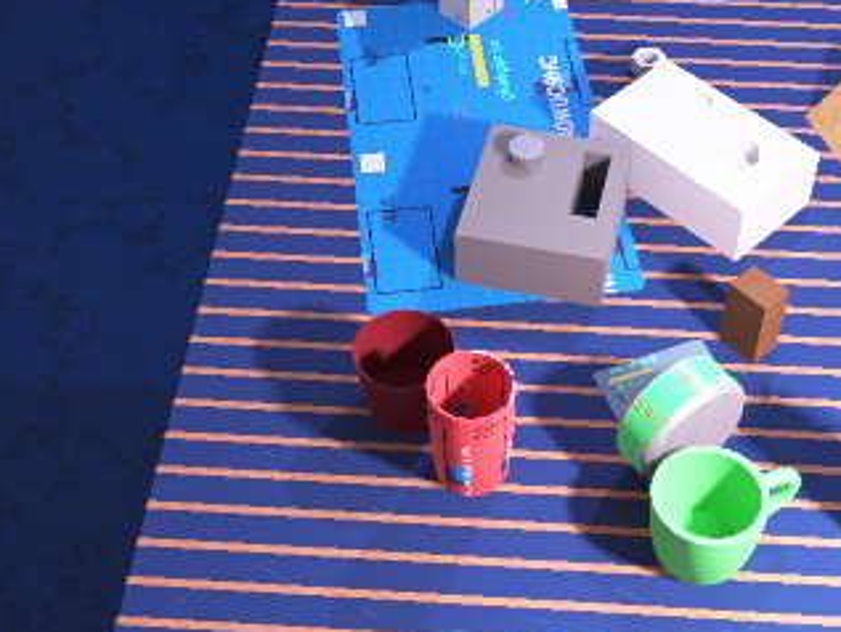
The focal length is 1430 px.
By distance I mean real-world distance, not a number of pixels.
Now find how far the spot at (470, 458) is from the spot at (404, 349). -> 120 mm
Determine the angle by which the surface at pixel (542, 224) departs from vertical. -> 90°
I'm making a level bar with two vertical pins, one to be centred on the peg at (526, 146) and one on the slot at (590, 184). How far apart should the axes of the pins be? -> 54 mm
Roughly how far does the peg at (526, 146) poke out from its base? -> 12 mm
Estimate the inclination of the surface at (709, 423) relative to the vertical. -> 0°
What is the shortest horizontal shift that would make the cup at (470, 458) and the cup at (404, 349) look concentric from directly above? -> 69 mm
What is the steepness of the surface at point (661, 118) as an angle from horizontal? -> 0°
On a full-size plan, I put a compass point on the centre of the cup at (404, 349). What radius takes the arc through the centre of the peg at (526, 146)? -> 208 mm
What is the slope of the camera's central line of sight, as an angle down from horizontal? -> 49°
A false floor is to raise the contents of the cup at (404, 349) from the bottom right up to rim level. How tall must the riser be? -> 53 mm
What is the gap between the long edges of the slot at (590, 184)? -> 21 mm
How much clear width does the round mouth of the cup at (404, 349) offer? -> 66 mm
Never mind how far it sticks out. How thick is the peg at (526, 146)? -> 27 mm
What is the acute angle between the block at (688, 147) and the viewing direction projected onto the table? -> 40°
